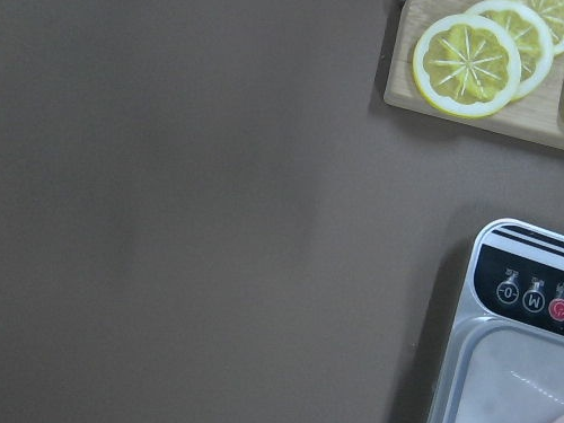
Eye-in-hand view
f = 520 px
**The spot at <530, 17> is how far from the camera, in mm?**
285 millimeters.

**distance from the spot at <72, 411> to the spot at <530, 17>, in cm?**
32.0 centimeters.

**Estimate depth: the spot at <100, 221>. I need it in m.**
0.283 meters.

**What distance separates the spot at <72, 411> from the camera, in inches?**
10.5 inches.

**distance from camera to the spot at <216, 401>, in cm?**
27.1 centimeters.

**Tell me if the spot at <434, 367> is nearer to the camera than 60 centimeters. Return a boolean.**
True

